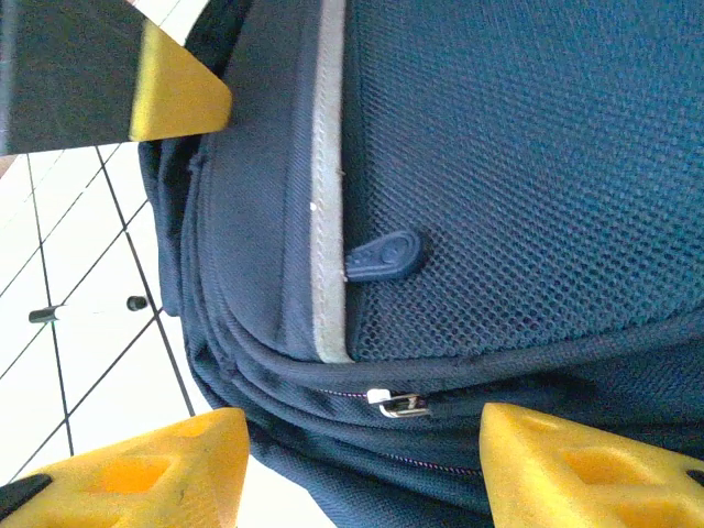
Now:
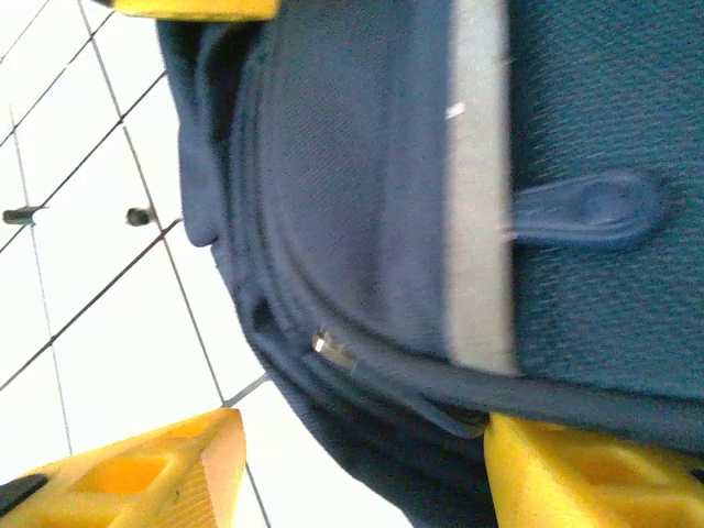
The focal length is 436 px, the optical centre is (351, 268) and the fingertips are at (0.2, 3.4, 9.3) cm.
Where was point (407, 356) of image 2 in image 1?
[293, 363]
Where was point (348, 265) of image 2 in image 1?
[263, 312]
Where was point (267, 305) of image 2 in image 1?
[207, 346]
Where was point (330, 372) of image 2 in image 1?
[248, 387]
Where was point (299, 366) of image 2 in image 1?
[229, 389]
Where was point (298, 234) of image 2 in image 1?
[230, 294]
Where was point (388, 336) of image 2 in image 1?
[287, 353]
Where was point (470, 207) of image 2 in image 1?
[324, 263]
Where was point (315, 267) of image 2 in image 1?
[242, 315]
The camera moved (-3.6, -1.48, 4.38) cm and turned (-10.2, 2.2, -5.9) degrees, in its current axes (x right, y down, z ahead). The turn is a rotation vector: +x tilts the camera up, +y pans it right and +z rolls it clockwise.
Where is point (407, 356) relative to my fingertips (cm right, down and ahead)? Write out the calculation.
Same point in image 1: (293, 363)
Lens distortion: small
Without the rotation = (293, 363) rotated by (10.2, -2.2, 5.9) degrees = (272, 277)
Shift in x = 272 - 407 = -135 px
Pixels from centre = 272 - 351 = -79 px
Depth = (focal length · move right - pixels from centre · move ahead) / shift = (436 · (-3.6) - (-79) · 4.38) / (-135) = (-1569.6 - (-346.02)) / (-135) = -1223.58 / (-135) = 9.1 cm
Right of the camera = (x - centre x) · depth / focal length = (407 - 351) · 9.1 / 436 = 1.2 cm
Down from the camera = (y - centre y) · depth / focal length = (356 - 268) · 9.1 / 436 = 1.8 cm
From the fingertips = (right, down, depth) - fingertips = (1.2, 1.8, 9.1) - (0.2, 3.4, 9.3) = (1.0, -1.6, -0.2) cm
Between the fingers? maybe
